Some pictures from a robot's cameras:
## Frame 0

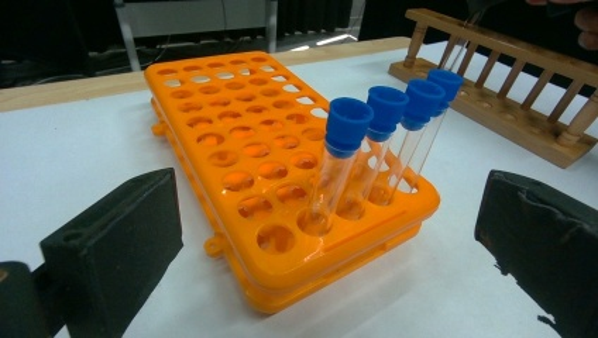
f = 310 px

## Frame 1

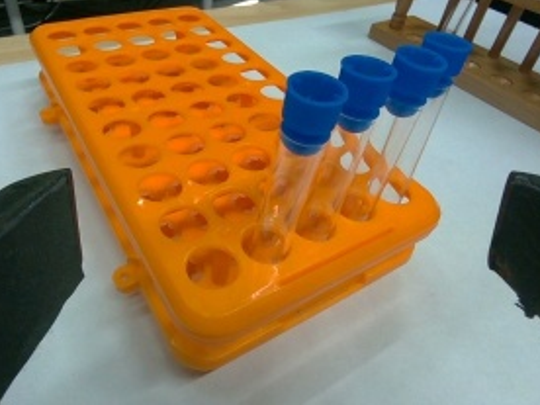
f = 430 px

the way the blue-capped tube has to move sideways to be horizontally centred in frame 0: left.
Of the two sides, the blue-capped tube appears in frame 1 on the right.
